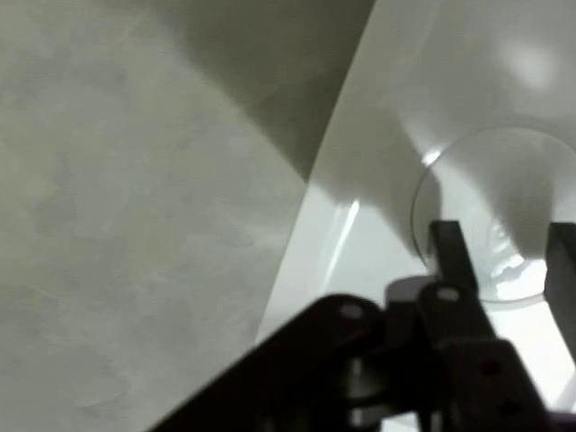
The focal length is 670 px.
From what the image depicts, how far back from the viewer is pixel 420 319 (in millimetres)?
118

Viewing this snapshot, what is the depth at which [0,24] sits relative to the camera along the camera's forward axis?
33.8 cm

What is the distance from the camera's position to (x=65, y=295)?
1.272 feet

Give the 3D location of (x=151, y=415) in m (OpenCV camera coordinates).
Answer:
(-0.077, 0.116, 0.411)

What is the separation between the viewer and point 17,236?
1.239ft

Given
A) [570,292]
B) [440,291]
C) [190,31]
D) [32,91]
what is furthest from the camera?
[32,91]

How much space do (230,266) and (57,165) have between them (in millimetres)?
100

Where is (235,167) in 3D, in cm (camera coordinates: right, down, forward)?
(-2.6, -2.5, 34.8)

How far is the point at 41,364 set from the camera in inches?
16.00

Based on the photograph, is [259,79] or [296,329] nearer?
[296,329]

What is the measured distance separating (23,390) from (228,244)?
0.506ft

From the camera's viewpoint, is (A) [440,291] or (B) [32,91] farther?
(B) [32,91]

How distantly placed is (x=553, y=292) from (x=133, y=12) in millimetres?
243

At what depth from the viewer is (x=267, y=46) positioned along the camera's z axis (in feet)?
1.06

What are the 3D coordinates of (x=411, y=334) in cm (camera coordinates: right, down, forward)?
(2.3, 2.2, 12.1)

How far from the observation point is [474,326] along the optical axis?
11.2cm

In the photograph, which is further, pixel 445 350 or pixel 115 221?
pixel 115 221

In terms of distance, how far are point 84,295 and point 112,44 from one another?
0.453 ft

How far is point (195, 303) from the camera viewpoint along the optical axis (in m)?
0.38

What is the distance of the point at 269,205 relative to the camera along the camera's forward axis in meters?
0.35

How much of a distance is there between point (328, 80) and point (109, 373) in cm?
21.0

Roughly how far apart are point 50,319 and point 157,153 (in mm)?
118

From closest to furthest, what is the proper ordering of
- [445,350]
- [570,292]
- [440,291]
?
[445,350], [440,291], [570,292]
